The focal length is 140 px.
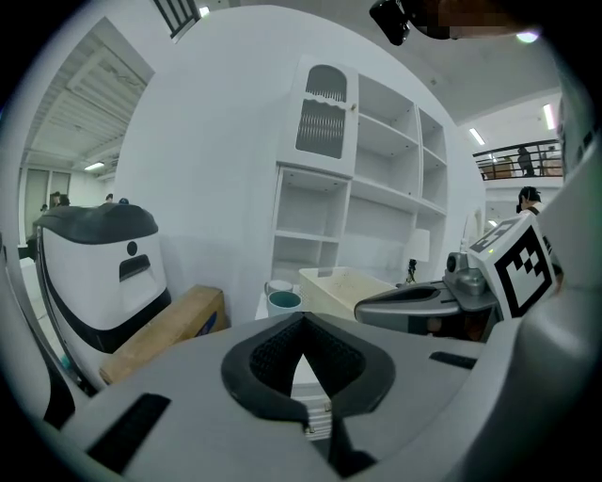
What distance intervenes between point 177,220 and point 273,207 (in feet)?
2.17

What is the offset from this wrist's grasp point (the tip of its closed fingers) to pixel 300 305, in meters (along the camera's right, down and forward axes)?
(-0.010, 0.086, 0.193)

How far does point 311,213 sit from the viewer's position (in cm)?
75.4

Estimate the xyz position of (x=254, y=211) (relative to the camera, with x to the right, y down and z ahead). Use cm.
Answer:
(-25.2, -17.2, 73.4)

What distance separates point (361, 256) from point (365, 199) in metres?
0.35

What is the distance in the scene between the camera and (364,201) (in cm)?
80.1

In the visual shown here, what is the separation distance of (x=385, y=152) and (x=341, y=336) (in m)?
1.01

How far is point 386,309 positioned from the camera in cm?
10.5

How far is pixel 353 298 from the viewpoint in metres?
0.54

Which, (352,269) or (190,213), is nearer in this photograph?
(352,269)

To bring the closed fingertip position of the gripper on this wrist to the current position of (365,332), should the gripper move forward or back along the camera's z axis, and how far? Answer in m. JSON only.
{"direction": "back", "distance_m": 0.039}

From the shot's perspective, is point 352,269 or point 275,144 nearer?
point 352,269

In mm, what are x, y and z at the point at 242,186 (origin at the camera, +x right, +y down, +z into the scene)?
(-318, -305, 704)

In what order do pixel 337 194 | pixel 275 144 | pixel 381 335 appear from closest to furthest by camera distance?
pixel 381 335 → pixel 337 194 → pixel 275 144

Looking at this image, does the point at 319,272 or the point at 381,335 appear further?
the point at 319,272

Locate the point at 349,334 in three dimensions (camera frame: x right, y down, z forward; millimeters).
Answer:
(28, 52, 71)

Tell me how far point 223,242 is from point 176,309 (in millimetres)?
415

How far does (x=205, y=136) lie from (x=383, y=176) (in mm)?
1110

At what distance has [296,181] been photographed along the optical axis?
23.81 inches

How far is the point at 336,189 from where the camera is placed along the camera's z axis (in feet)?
2.08

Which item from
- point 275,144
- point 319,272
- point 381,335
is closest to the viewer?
point 381,335

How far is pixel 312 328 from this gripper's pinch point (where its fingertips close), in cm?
1.9

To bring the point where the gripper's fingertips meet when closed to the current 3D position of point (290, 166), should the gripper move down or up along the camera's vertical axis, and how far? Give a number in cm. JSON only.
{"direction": "up", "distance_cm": 33.4}

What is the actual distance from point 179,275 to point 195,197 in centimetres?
50.1

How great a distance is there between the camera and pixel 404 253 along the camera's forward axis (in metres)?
0.72

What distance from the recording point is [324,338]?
78mm

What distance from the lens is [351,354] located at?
57mm
